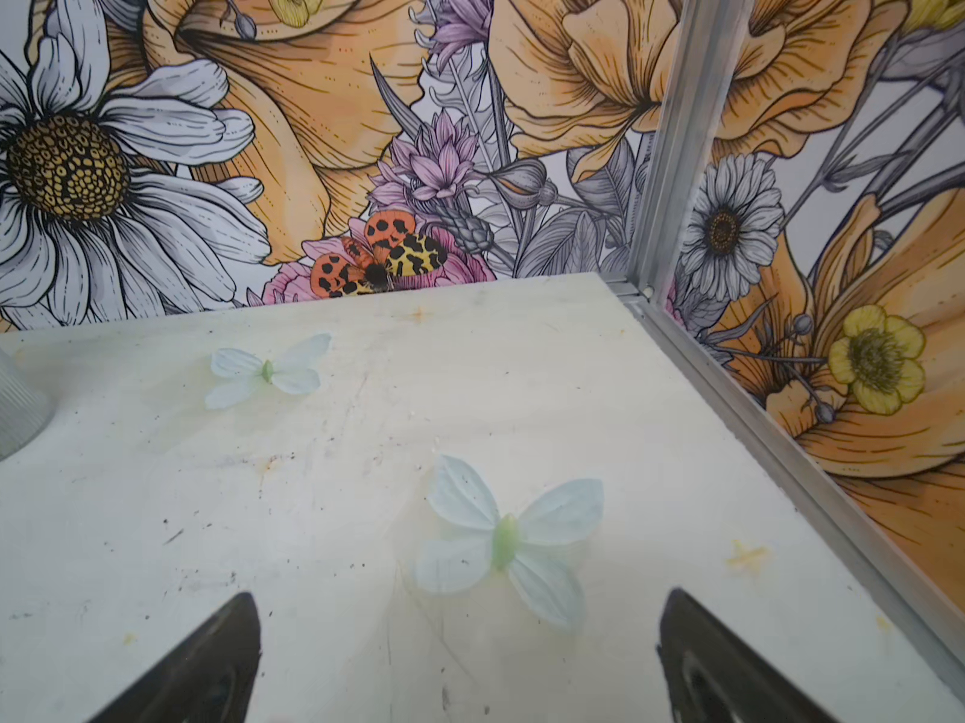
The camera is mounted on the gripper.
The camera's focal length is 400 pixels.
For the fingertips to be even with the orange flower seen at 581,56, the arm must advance 38 cm.
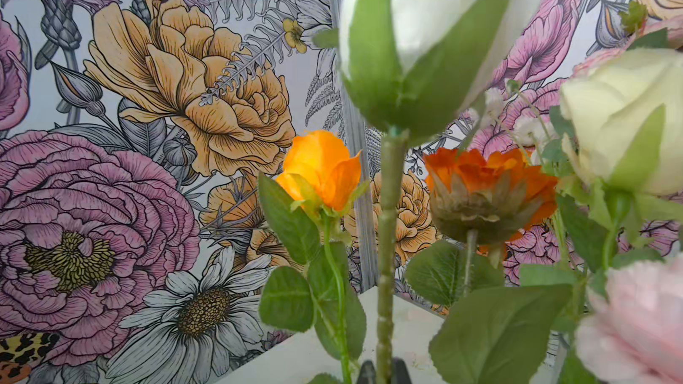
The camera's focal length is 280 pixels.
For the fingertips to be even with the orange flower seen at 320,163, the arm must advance 12 cm.
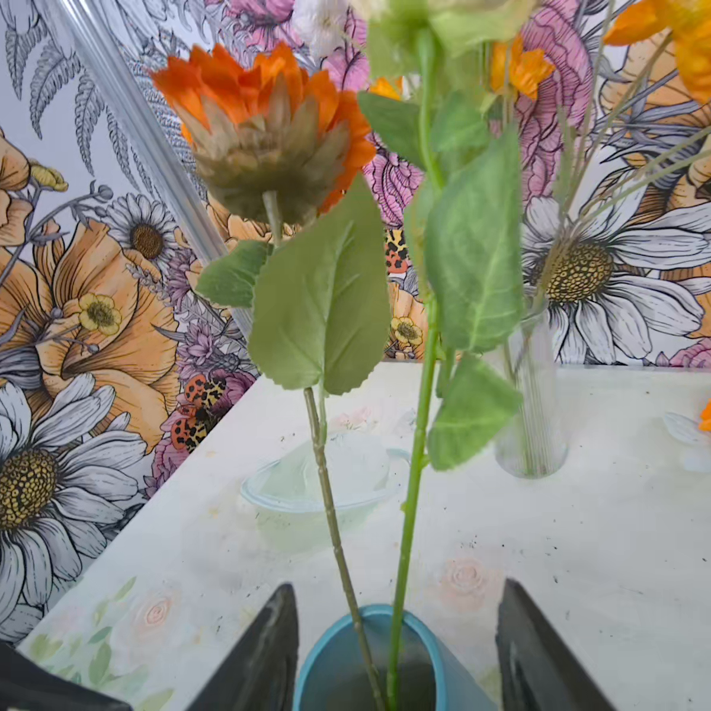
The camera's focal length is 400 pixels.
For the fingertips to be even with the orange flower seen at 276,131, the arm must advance 12 cm.
